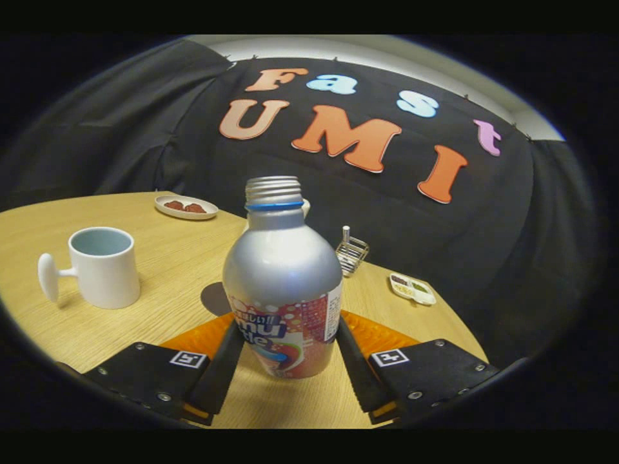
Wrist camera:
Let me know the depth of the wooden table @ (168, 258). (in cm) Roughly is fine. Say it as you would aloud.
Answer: Thirty-one centimetres.
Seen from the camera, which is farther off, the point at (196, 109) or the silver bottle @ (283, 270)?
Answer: The point at (196, 109).
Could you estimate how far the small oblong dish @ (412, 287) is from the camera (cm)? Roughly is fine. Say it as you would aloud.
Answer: Sixty-one centimetres.
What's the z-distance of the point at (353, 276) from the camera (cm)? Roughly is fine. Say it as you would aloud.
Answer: Fifty-eight centimetres.
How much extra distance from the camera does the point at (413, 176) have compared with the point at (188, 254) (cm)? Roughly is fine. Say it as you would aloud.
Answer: Thirty-eight centimetres.
